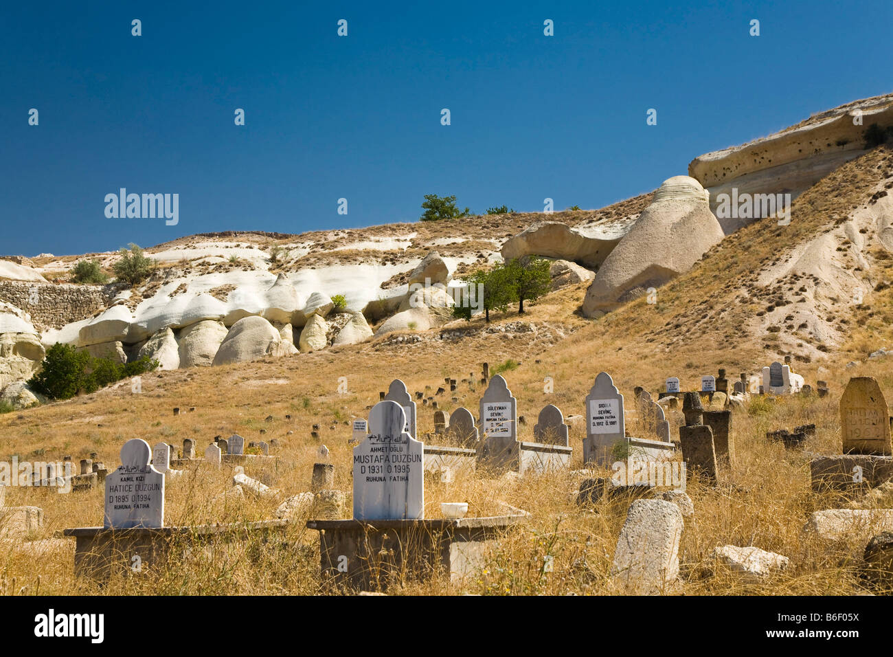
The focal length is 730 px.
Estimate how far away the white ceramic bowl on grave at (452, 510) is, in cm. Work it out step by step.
Edges: (441, 509), (468, 509)
Actual size ~ 20.9 cm
Size in the image = 468 - 441 = 27 px
Depth = focal length * actual size / size in the image = 730 * 20.9 / 27 = 565.1 cm
